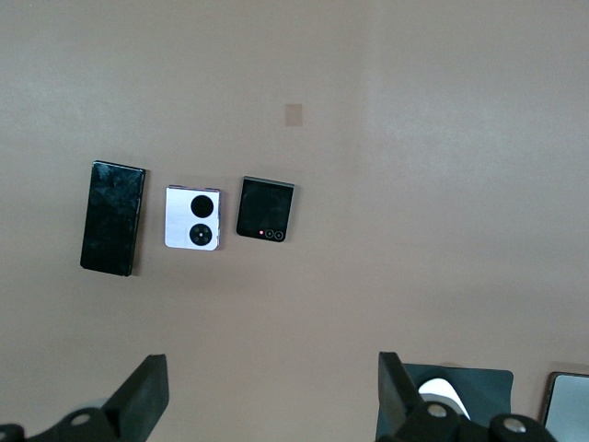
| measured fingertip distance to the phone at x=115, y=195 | 0.423 meters |
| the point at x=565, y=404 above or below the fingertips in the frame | below |
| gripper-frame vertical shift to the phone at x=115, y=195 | up 0.074 meters |
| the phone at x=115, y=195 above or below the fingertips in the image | above |
